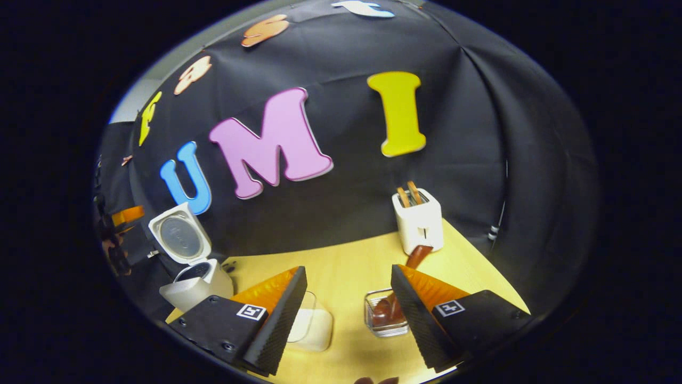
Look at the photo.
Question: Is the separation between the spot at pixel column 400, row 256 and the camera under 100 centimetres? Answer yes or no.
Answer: Yes

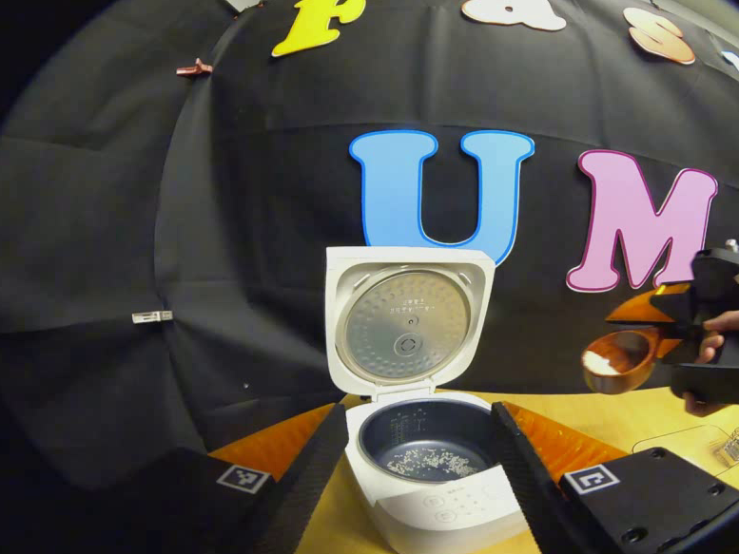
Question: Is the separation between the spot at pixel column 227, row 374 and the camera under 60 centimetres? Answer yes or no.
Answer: No

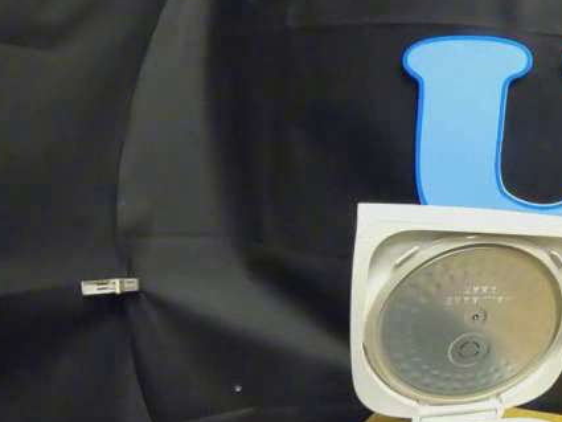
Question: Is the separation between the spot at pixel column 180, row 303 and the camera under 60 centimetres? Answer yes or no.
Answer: No

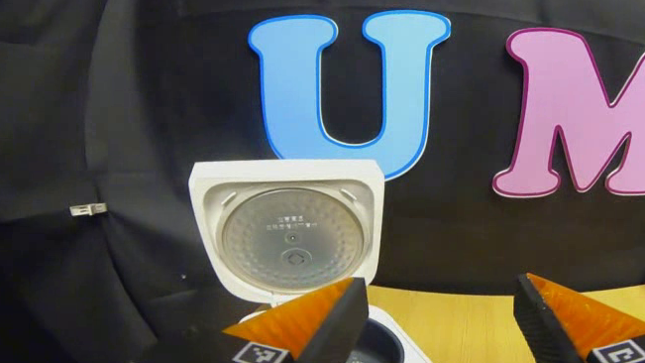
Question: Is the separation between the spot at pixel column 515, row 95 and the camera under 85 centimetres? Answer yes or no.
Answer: Yes

